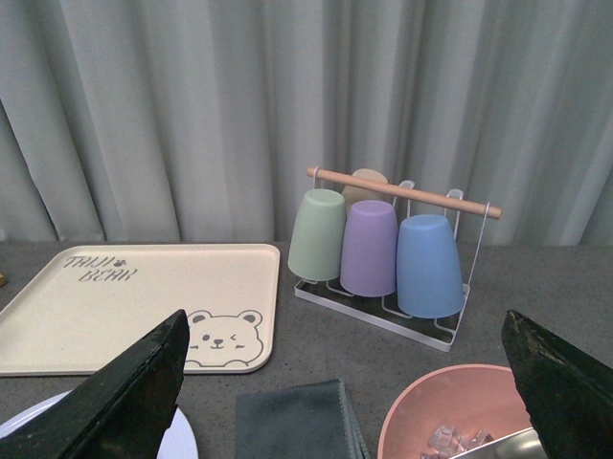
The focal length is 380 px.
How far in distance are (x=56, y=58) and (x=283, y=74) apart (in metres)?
0.34

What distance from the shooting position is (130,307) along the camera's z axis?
0.55m

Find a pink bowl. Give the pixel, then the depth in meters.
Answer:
[451,416], 0.342 meters

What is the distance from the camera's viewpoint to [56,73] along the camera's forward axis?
0.58 m

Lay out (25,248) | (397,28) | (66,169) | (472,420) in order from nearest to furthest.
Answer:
(472,420) < (397,28) < (66,169) < (25,248)

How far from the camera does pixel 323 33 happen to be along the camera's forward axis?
540mm

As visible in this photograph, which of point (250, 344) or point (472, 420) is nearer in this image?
point (472, 420)

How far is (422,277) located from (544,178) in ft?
1.31

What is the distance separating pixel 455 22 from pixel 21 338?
2.431ft

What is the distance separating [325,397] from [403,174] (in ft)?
1.43

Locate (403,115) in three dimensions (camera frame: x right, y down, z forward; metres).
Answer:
(0.159, -0.197, 0.627)

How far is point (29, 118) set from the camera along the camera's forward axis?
1.883ft

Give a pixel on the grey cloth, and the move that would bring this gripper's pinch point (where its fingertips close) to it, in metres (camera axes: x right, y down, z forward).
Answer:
[292, 421], offset (-0.022, 0.165, 0.279)

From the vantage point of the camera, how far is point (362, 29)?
0.57 meters

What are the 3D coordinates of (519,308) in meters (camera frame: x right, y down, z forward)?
(0.304, 0.106, 0.541)

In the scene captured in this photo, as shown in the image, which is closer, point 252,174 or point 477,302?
point 477,302

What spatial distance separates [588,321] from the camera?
51.7 cm

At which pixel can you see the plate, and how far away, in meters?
[183,439], 0.346 meters

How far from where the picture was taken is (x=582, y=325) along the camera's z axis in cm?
51.2

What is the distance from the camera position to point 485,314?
53.1 cm
